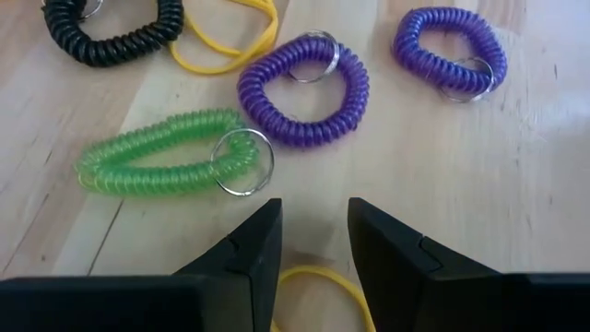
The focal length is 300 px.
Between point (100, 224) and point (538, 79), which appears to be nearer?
point (100, 224)

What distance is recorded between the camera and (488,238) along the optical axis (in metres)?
0.121

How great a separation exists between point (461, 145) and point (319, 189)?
0.069 meters

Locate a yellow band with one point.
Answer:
(322, 290)

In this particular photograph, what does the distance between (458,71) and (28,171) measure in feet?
0.571

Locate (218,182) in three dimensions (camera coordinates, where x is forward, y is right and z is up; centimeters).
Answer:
(10.4, -2.6, -0.6)

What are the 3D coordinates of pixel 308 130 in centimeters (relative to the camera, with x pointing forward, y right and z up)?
(11.4, 0.6, 1.3)

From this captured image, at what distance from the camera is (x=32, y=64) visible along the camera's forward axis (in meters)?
0.113

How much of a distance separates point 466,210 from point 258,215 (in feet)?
0.292

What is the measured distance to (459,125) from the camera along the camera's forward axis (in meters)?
0.136

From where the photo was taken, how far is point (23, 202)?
9.8 cm

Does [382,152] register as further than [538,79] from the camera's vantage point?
No

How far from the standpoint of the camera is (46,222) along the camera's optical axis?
0.320 ft

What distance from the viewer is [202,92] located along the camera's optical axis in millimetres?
120

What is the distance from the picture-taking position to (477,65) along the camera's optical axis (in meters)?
0.148

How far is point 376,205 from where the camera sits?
4.64 inches

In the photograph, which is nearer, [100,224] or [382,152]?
[100,224]

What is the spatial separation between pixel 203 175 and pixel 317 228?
0.148 feet
